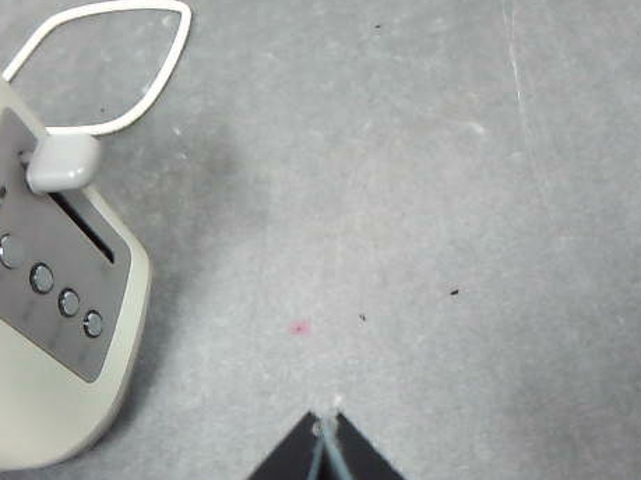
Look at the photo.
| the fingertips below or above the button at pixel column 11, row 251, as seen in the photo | Below |
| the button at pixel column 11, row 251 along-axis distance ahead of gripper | 0.133 m |
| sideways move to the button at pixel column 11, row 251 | Left by 0.131 m |
